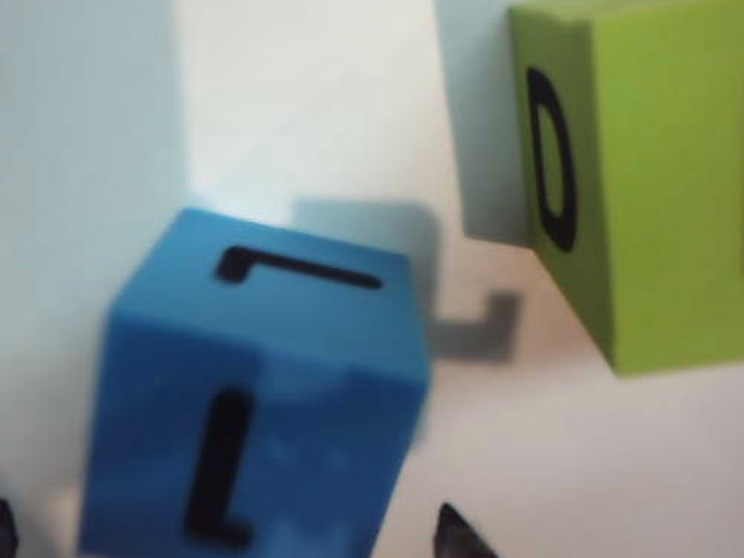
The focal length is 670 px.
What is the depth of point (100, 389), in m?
0.111
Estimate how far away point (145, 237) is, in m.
0.156
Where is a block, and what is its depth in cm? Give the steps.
Position in the image: (265, 374)
Opposite edges: (100, 373), (409, 442)
Span in the image = √((409 - 100)² + (442 - 373)²) = 317 px
True span ≈ 5.1 cm
Depth = focal length × true span / span in the image = 670 × 5.1 / 317 = 10.8 cm
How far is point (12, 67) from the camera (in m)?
0.146
